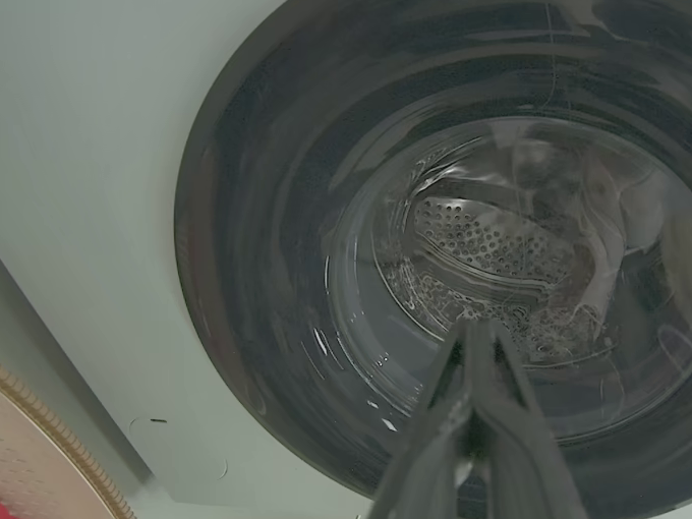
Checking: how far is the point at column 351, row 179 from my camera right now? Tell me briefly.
The point at column 351, row 179 sits about 380mm away.
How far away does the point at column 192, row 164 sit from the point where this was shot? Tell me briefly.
Depth: 378mm.
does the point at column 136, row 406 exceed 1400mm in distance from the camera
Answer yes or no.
No
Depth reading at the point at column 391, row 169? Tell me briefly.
About 377mm from the camera.
